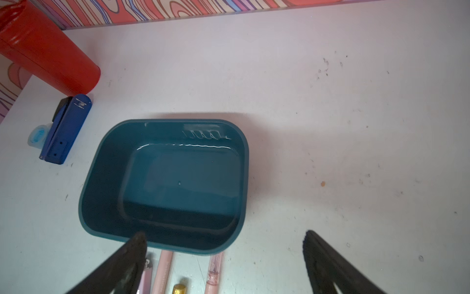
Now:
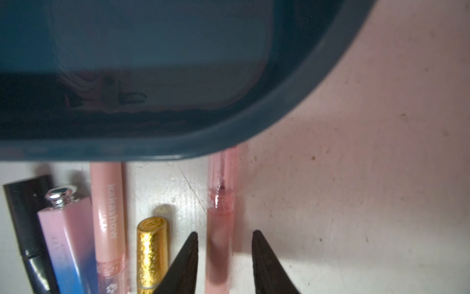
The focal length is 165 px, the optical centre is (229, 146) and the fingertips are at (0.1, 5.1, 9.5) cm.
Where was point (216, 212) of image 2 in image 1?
[210, 283]
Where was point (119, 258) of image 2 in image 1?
out of view
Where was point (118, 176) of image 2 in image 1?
[170, 258]
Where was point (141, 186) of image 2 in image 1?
[178, 265]
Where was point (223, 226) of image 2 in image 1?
[213, 291]
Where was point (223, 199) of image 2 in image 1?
[214, 277]
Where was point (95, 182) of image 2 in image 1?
[161, 259]
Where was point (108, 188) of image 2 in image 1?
[166, 263]
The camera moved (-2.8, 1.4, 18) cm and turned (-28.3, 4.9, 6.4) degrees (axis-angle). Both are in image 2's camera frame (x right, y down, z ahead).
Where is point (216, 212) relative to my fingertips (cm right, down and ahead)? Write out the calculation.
In image 1: (210, 283)
Lens distortion: small, but non-square pixels can throw off triangulation
Depth ≈ 10.3 cm
Right of the camera ≈ -0.9 cm
Down from the camera ≈ 3.8 cm
Offset = (right, down, depth) - fingertips = (-0.9, 3.8, 10.3) - (0.1, 5.1, 9.5) = (-1.0, -1.3, 0.8) cm
If I closed now, would that point be between the fingertips? maybe
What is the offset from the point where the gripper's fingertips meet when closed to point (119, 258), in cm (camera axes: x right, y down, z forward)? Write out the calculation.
In image 1: out of view, so can't triangulate
Depth ≈ 11.6 cm
Right of the camera ≈ -7.8 cm
Down from the camera ≈ 7.3 cm
Offset = (right, down, depth) - fingertips = (-7.8, 7.3, 11.6) - (0.1, 5.1, 9.5) = (-7.9, 2.2, 2.1) cm
If I closed now, would that point be between the fingertips? no
